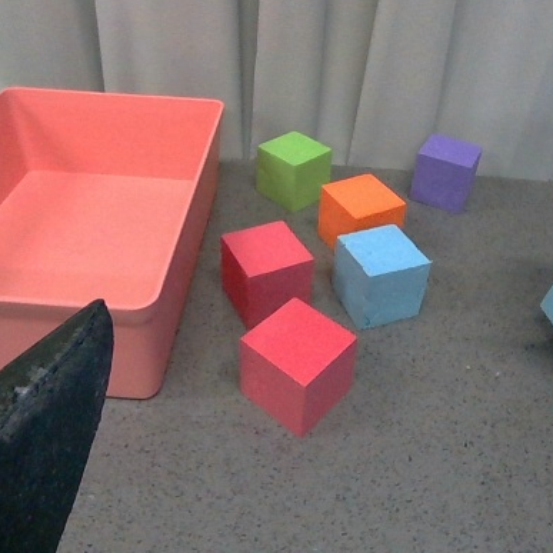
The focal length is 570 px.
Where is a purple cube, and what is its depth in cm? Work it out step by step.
Position in the image: (447, 160)
Opposite edges: (434, 207), (453, 139)
Apparent size = √((453 − 434)² + (207 − 139)²) = 71 px
True size ≈ 8.1 cm
Depth = focal length × true size ÷ apparent size = 570 × 8.1 ÷ 71 = 65.0 cm
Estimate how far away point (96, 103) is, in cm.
62.8
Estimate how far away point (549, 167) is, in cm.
72.3
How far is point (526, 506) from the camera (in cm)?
36.4
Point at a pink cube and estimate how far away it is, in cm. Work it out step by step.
Position in the image: (299, 353)
Opposite edges: (252, 328), (342, 398)
Apparent size = √((342 − 252)² + (398 − 328)²) = 114 px
True size ≈ 8.4 cm
Depth = focal length × true size ÷ apparent size = 570 × 8.4 ÷ 114 = 42.0 cm
